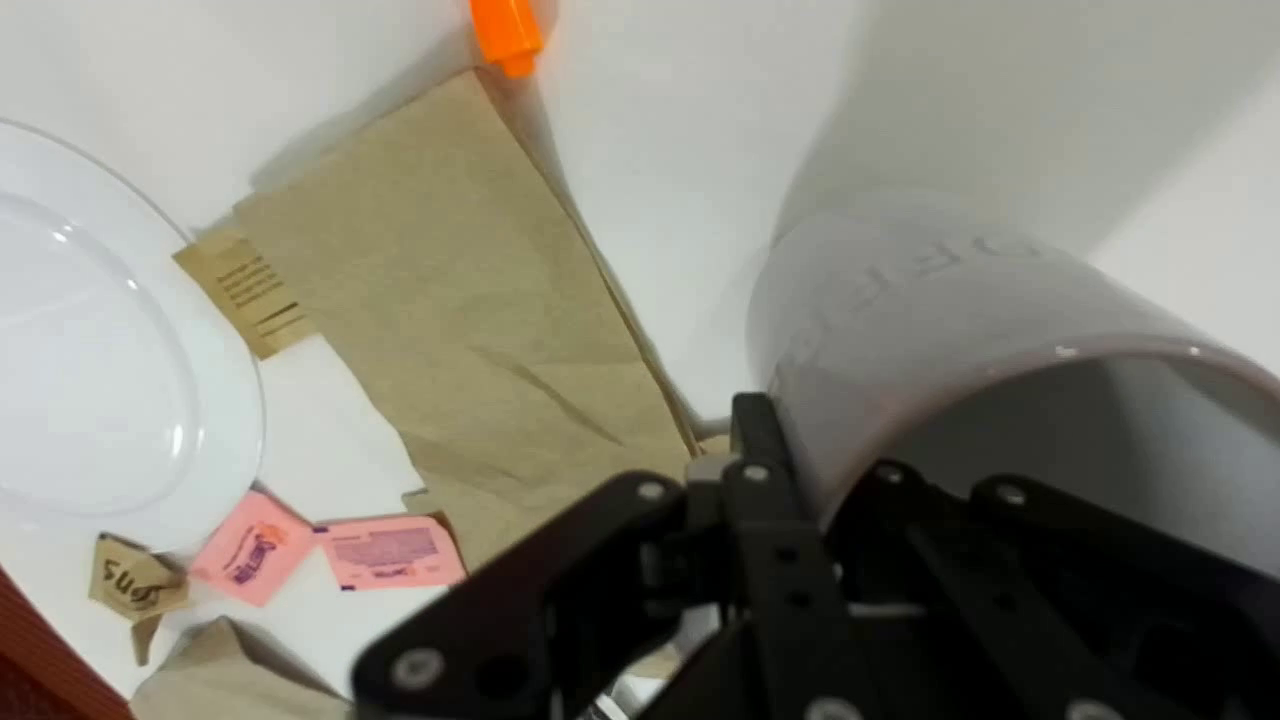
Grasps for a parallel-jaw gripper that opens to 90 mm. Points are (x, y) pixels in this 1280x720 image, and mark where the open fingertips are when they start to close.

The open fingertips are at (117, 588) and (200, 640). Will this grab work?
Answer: Yes

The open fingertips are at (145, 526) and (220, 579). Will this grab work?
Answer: No

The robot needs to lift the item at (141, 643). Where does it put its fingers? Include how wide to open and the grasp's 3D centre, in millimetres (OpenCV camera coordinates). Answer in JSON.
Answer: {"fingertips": [[128, 592], [191, 632]], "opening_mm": 31, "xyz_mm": [-212, 109, 321]}

